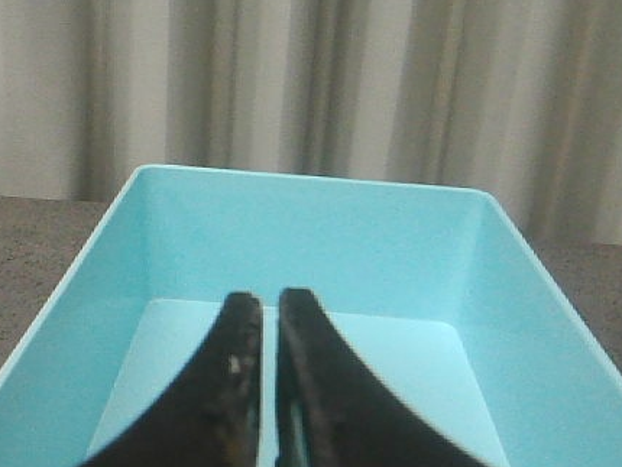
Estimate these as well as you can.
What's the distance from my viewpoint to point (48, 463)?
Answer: I'd say 31.0 centimetres.
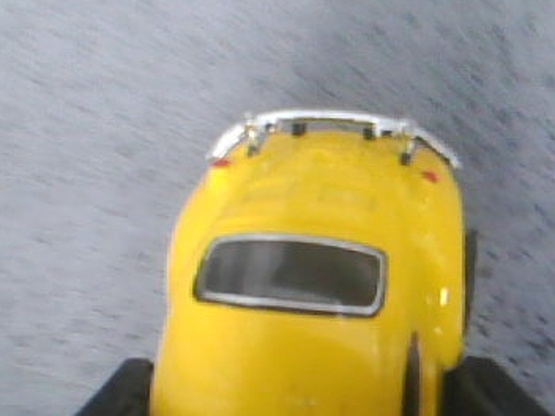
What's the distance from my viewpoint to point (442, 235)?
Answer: I'd say 11.0 centimetres.
